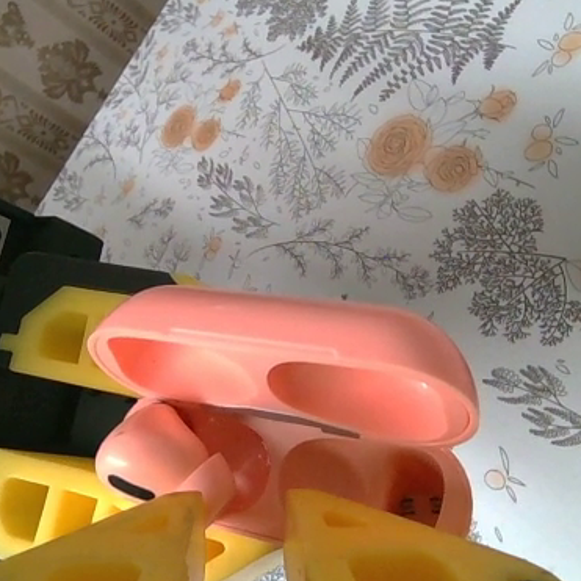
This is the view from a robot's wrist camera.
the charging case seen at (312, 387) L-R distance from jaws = Right 0.4 in.
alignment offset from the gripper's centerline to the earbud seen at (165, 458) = Left 0.5 in / up 0.2 in.
